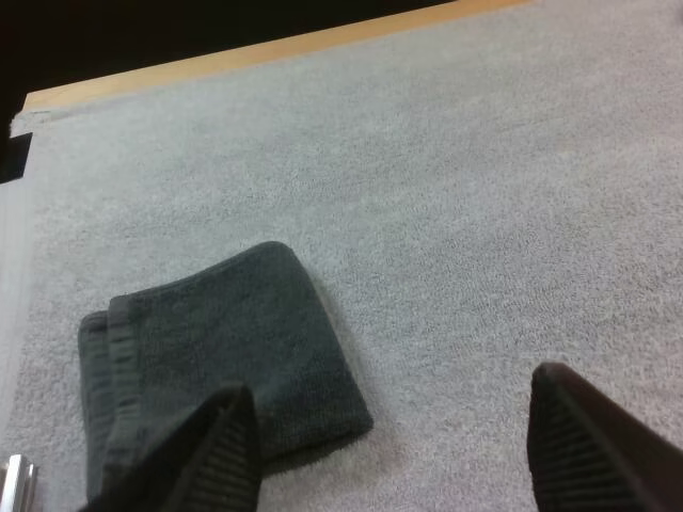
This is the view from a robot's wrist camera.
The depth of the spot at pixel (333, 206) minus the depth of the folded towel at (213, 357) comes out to twelve centimetres.
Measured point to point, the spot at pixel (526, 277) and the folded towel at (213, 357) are twenty centimetres apart.
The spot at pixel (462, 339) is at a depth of thirty-eight centimetres.
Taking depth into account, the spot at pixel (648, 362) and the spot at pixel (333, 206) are twenty-four centimetres apart.
